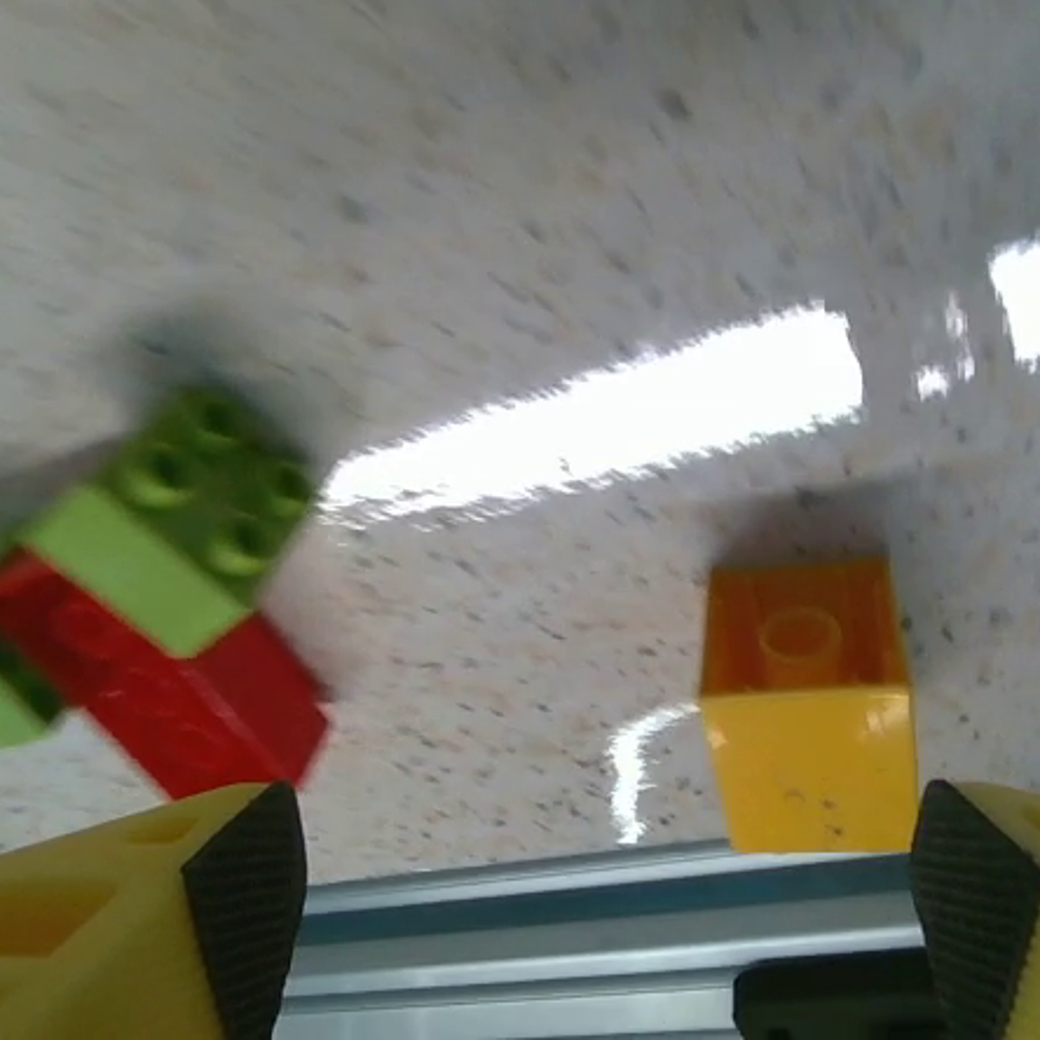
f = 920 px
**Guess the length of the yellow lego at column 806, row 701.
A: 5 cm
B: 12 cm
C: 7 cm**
A

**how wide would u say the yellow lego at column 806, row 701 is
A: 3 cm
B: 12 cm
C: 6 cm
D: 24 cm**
A

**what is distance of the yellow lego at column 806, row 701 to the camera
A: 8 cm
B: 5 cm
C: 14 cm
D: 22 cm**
C

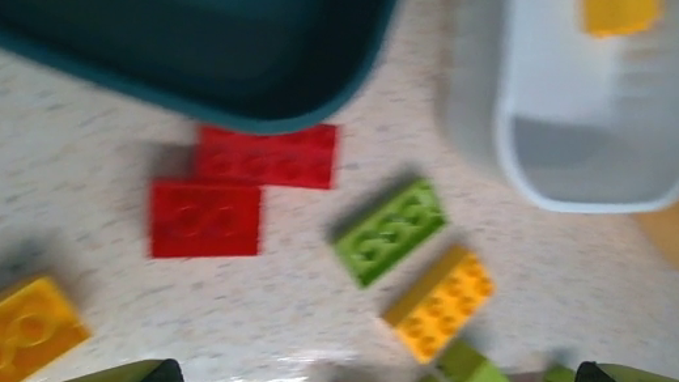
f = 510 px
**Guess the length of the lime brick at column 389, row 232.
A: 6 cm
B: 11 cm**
A

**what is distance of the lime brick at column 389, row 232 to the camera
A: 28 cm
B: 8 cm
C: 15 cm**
A

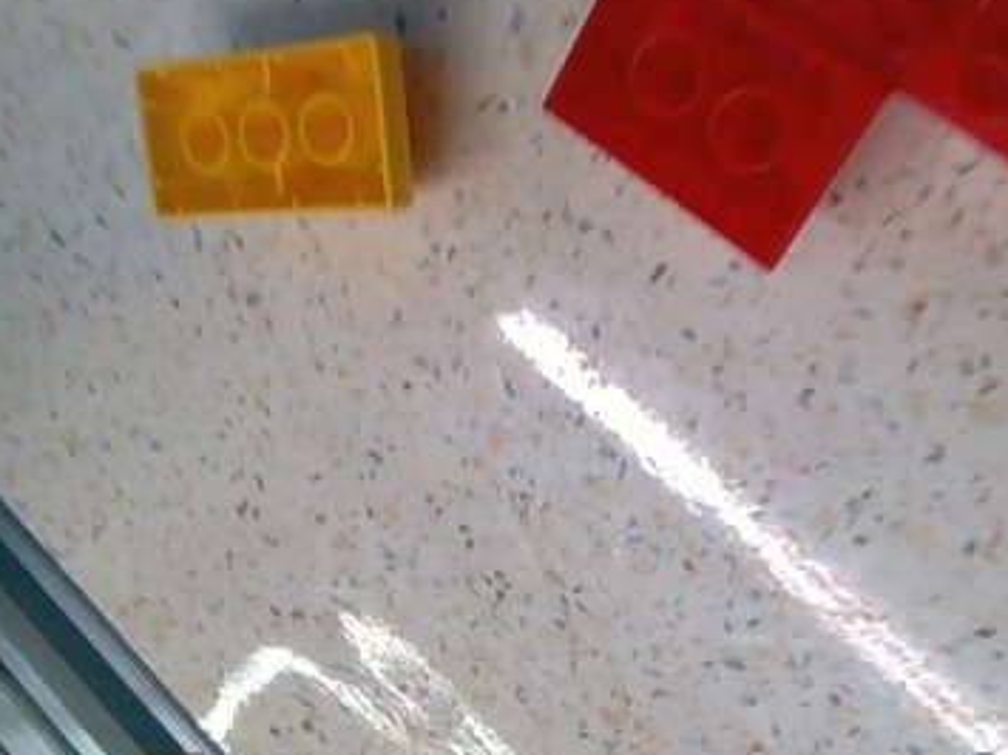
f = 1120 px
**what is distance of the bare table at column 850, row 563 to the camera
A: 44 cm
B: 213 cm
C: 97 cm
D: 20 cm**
D

